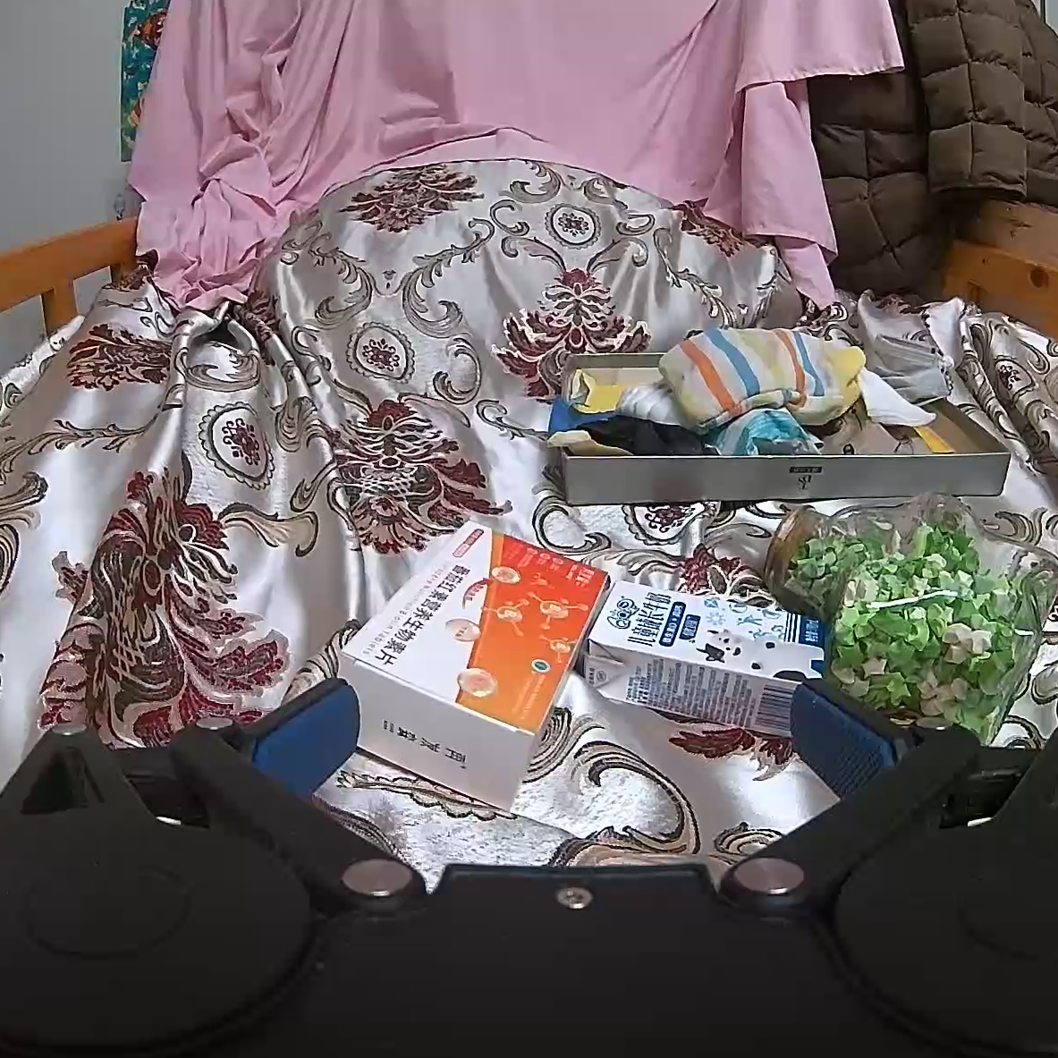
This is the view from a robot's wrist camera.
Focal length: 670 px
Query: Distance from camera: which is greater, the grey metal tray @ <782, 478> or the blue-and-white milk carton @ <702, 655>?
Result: the grey metal tray
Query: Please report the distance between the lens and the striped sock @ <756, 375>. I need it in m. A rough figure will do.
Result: 0.47 m
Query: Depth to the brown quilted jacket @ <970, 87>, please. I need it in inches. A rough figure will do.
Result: 23 in
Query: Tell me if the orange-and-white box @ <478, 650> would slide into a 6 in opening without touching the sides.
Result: yep
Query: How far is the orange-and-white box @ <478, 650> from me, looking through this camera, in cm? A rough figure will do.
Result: 24 cm
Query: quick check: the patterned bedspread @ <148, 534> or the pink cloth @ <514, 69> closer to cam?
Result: the patterned bedspread
